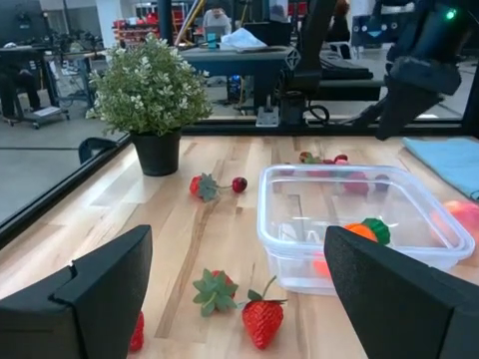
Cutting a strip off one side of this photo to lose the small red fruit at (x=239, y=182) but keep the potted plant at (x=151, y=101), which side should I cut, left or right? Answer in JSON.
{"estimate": "right"}
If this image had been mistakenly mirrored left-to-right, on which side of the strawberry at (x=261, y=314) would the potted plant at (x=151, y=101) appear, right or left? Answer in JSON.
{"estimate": "right"}
